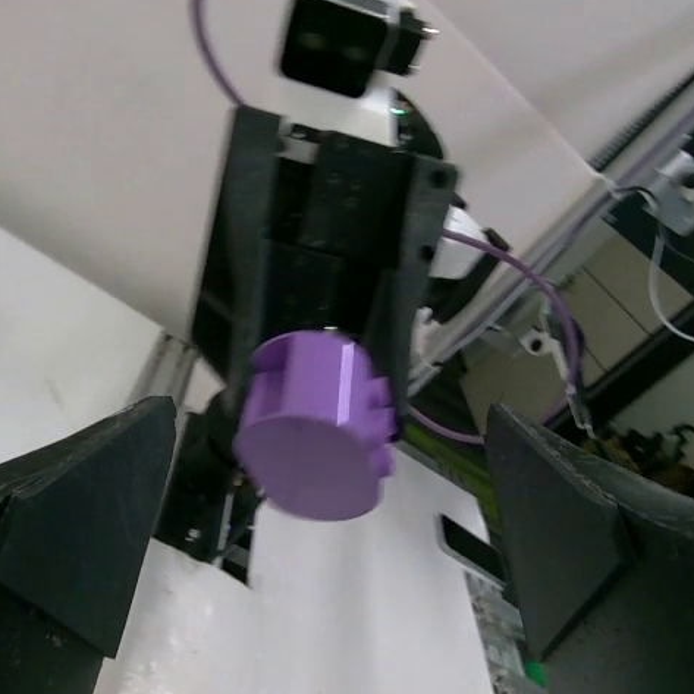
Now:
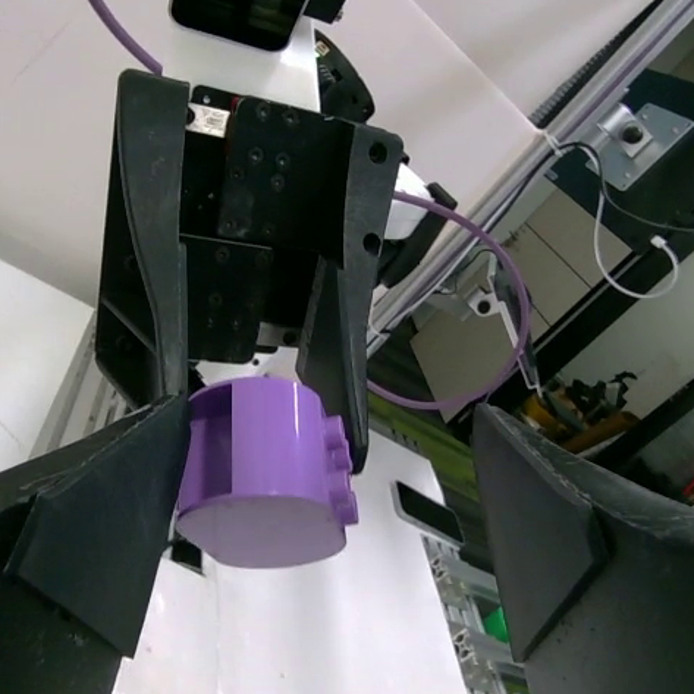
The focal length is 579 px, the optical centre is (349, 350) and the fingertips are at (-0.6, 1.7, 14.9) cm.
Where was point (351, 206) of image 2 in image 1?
[409, 221]
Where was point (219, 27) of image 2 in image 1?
[312, 77]
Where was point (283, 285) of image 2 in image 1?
[350, 294]
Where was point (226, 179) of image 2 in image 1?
[310, 199]
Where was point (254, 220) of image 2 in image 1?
[329, 234]
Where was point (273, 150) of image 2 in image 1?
[349, 175]
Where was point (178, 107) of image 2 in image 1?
[272, 134]
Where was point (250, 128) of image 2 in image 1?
[330, 156]
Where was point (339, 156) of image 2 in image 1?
[404, 182]
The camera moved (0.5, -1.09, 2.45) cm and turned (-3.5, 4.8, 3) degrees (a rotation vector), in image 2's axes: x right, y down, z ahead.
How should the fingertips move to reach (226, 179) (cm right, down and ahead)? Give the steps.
Same point in image 1: (310, 199)
Lens distortion: small
Without the rotation = (310, 199) rotated by (3.5, -4.8, -3) degrees = (251, 162)
Disparity in x = 251 - 226 = 25 px
Pixels from centre = 251 - 349 = -98 px
Depth = (focal length * move right - pixels from centre * move ahead) / disparity = (579 * 0.5 - (-98) * 2.45) / 25 = (289.5 - (-240.1)) / 25 = 529.6 / 25 = 21.2 cm
Right of the camera = (x - centre x) * depth / focal length = (226 - 349) * 21.2 / 579 = -4.5 cm
Down from the camera = (y - centre y) * depth / focal length = (179 - 350) * 21.2 / 579 = -6.3 cm
Offset = (right, down, depth) - fingertips = (-4.5, -6.3, 21.2) - (-0.6, 1.7, 14.9) = (-3.9, -8.0, 6.3) cm
Is that point where the fingertips would close? no
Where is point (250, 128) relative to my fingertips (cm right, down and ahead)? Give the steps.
Same point in image 1: (330, 156)
Lens distortion: too large to triangulate
Depth by eye ≈ 20.1 cm
Right of the camera = (x - centre x) * depth / focal length = (250 - 349) * 20.1 / 579 = -3.4 cm
Down from the camera = (y - centre y) * depth / focal length = (128 - 350) * 20.1 / 579 = -7.7 cm
Offset = (right, down, depth) - fingertips = (-3.4, -7.7, 20.1) - (-0.6, 1.7, 14.9) = (-2.8, -9.4, 5.2) cm
Is that point where the fingertips would close? no
